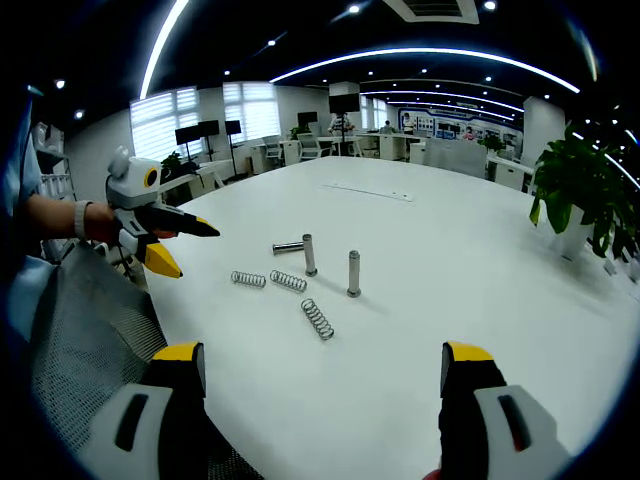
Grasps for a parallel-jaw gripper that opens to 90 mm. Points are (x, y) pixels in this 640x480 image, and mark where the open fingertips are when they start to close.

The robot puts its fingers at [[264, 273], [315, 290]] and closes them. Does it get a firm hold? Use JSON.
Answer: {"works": true}

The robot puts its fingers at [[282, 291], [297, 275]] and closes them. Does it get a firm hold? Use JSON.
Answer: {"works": false, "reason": "blocked"}

